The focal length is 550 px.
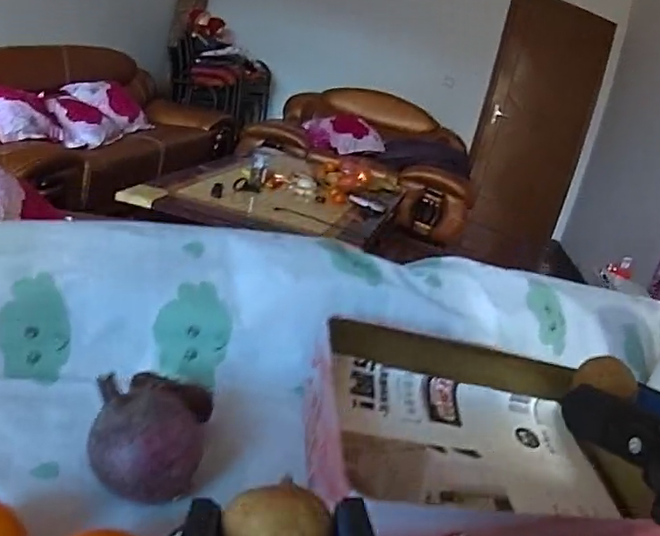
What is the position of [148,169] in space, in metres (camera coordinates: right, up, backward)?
(-0.898, 0.524, -2.647)

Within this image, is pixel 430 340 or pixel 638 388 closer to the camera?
pixel 638 388

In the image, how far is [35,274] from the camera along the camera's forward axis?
27.3cm

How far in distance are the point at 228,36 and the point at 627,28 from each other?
3.34 metres

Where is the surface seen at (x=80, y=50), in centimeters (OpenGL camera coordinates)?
(-144.4, 138.8, -289.5)

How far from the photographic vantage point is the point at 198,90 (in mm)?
3943

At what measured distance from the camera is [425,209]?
3.47 meters

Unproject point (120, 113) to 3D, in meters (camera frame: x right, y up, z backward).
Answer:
(-1.121, 0.897, -2.797)

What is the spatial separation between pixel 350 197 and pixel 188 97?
2380 mm

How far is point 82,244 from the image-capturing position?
0.30 meters

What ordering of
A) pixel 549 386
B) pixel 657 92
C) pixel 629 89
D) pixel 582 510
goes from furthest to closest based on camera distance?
1. pixel 629 89
2. pixel 657 92
3. pixel 549 386
4. pixel 582 510

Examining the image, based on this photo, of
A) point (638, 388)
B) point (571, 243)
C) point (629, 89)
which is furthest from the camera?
point (571, 243)

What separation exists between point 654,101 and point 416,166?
181.4 centimetres

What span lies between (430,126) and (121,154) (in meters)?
2.40

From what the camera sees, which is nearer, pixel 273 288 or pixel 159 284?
pixel 159 284

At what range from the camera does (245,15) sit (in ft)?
13.99

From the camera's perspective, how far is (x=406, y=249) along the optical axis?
3.37m

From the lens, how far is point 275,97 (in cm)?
446.5

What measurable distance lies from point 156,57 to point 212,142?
4.442ft

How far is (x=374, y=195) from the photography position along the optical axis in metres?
2.33

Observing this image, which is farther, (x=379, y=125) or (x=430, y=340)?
(x=379, y=125)

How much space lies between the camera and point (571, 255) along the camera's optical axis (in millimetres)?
4137

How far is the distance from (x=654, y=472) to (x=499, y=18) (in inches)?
182.92
